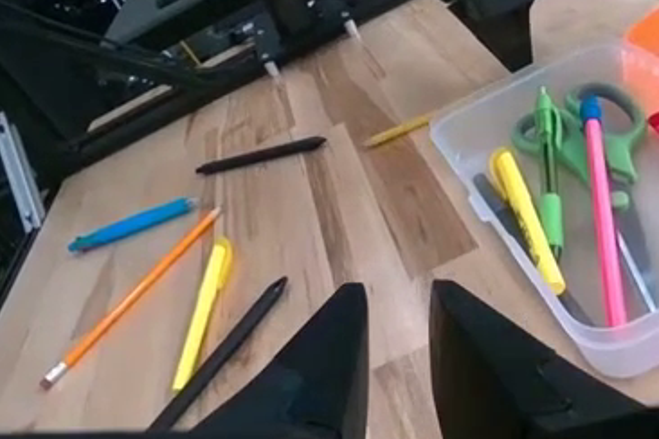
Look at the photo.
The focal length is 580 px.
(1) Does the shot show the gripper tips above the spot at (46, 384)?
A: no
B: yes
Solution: B
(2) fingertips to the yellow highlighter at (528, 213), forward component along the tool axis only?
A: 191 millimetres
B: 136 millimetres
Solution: A
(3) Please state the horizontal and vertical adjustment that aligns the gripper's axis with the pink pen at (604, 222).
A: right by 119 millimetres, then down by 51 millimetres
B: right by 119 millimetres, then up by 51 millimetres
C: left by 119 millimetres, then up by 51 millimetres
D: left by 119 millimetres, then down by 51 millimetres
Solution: A
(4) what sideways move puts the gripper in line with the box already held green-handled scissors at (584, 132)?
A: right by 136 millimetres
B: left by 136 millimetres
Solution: A
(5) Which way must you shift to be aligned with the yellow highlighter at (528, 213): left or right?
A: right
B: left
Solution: A
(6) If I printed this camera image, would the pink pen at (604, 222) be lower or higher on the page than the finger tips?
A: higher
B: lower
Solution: A
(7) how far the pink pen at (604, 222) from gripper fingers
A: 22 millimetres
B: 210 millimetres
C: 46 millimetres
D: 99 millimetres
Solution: B
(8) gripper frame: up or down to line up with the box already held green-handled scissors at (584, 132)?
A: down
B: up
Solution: A
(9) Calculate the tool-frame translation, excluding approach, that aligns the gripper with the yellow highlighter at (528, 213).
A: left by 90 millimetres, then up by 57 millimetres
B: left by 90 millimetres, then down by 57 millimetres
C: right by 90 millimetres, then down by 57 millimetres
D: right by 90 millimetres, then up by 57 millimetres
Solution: C
